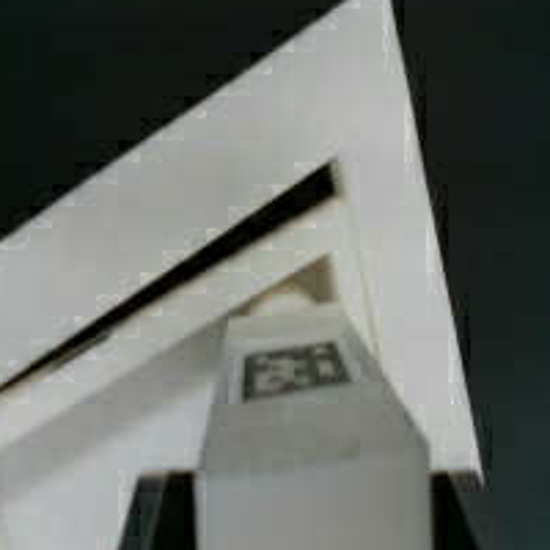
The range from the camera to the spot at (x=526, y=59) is 0.134m.
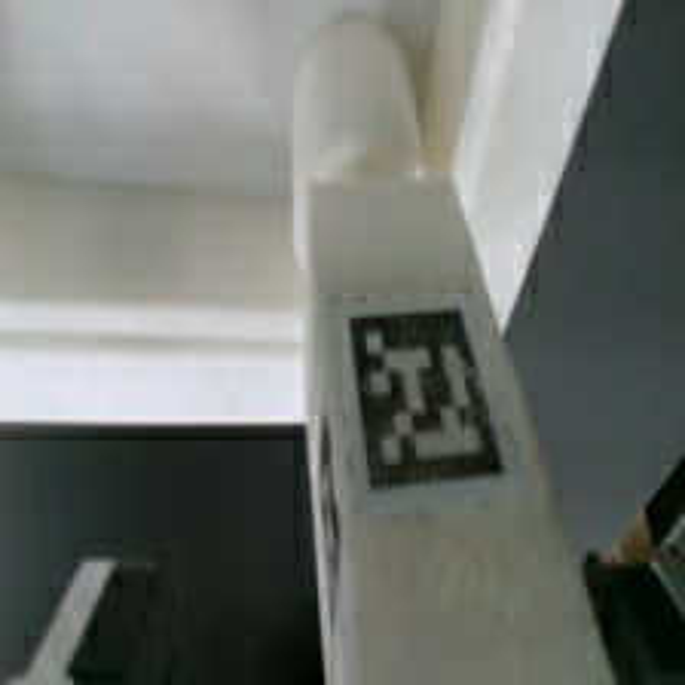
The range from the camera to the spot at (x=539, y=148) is 0.108m.
